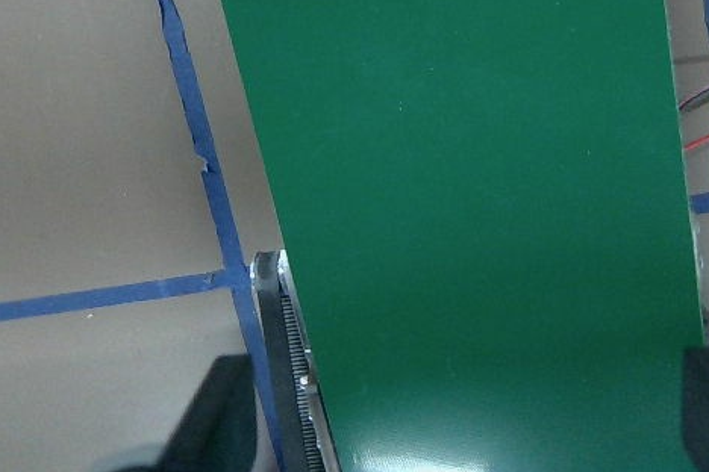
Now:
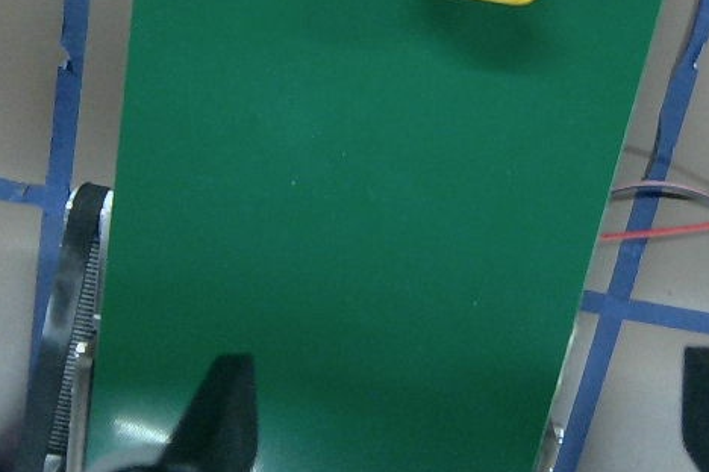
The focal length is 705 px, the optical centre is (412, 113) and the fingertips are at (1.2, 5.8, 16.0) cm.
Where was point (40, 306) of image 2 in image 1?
[257, 366]
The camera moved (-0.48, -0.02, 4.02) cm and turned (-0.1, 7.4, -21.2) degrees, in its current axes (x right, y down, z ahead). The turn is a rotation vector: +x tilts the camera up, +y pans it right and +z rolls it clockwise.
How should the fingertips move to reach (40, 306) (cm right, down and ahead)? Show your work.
Match in image 1: (257, 366)
Lens distortion: small
Without the rotation = (257, 366) rotated by (0.1, -7.4, 21.2) degrees = (74, 283)
Disparity in x = 74 - 40 = 34 px
Pixels from centre = 74 - 412 = -338 px
Depth = (focal length * move right - pixels from centre * move ahead) / disparity = (705 * (-0.48) - (-338) * 4.02) / 34 = (-338.4 - (-1358.76)) / 34 = 1020.36 / 34 = 30.0 cm
Right of the camera = (x - centre x) * depth / focal length = (40 - 412) * 30.0 / 705 = -15.8 cm
Down from the camera = (y - centre y) * depth / focal length = (306 - 113) * 30.0 / 705 = 8.2 cm
Offset = (right, down, depth) - fingertips = (-15.8, 8.2, 30.0) - (1.2, 5.8, 16.0) = (-17.0, 2.4, 14.0) cm
Would the fingertips close on that exact spot? no
